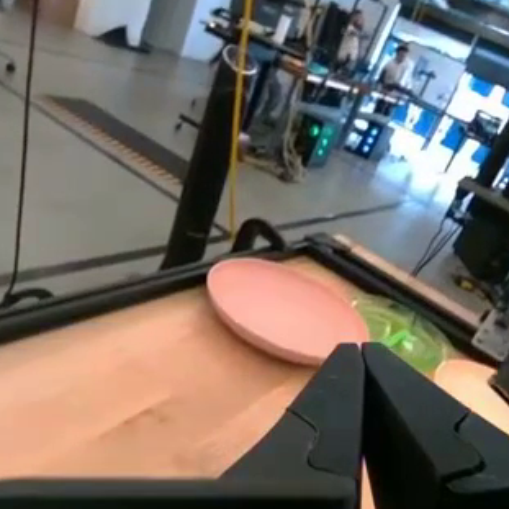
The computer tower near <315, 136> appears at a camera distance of 491cm.
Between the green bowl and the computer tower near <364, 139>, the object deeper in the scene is the computer tower.
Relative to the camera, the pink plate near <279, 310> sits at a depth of 63cm.
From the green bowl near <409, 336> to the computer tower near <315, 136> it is 444cm.
